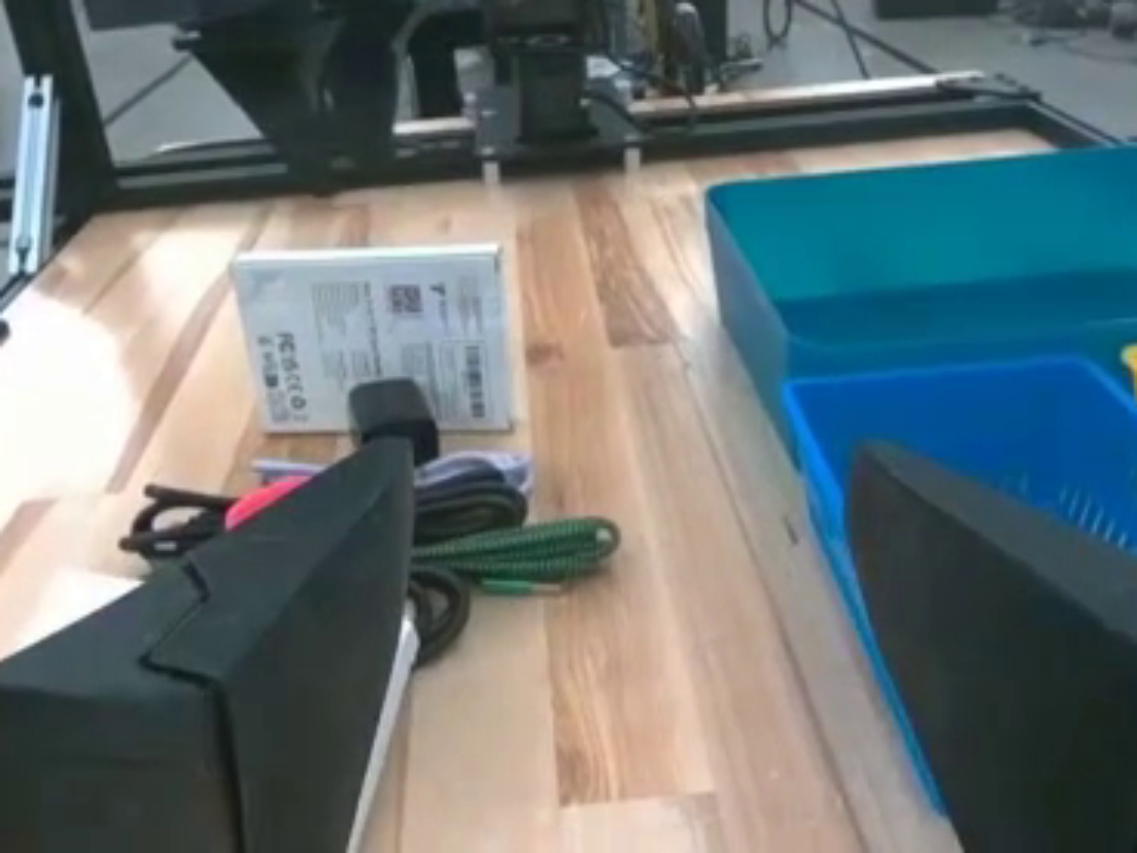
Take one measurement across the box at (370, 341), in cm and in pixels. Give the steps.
True size ≈ 11.5 cm
Edge pixels: (247, 345), (503, 337)
Apparent size = √((503 - 247)² + (345 - 337)²) = 256 px
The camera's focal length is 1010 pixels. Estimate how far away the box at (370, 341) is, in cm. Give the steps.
Distance from the camera = focal length × true size / apparent size = 1010 × 11.5 / 256 = 45.4 cm
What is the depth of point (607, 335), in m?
0.529
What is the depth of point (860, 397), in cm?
35.9
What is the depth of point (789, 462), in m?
0.415
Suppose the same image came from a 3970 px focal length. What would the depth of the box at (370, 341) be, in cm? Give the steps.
Distance from the camera = focal length × true size / apparent size = 3970 × 11.5 / 256 = 178.3 cm
